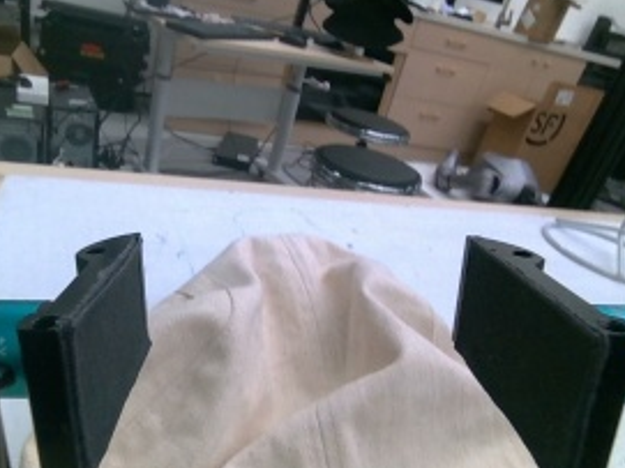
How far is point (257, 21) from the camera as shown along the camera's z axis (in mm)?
1956

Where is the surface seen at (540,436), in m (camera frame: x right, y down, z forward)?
(0.035, 0.032, 0.082)

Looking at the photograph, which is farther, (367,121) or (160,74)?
(367,121)

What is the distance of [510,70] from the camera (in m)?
3.306

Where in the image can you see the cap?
[319,383]

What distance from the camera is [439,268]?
0.438 metres

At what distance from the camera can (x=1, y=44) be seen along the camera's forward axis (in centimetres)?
221.3

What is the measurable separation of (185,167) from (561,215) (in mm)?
1874

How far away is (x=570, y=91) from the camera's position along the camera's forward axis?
3.255m

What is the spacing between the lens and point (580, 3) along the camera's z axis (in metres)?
3.416

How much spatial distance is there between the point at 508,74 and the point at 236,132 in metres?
1.776

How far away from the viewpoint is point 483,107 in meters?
3.356

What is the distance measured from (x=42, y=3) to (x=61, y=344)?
9.786 feet

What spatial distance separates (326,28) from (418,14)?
1.392 metres

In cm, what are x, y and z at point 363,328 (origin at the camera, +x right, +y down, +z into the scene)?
(2.1, 4.0, 21.5)

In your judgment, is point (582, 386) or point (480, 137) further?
point (480, 137)

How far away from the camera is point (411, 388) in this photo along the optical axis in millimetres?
177

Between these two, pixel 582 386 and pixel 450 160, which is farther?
pixel 450 160
